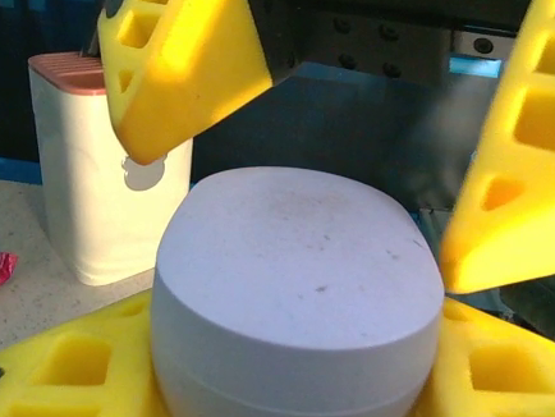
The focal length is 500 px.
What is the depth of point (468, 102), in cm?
64.3
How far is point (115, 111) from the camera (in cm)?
11.6
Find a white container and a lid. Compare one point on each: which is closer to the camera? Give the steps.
White container: pixel (298, 298), depth ≈ 5.7 cm
Lid: pixel (76, 74), depth ≈ 44.2 cm
Depths: 5.7 < 44.2
Answer: white container
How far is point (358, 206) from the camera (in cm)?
8.0
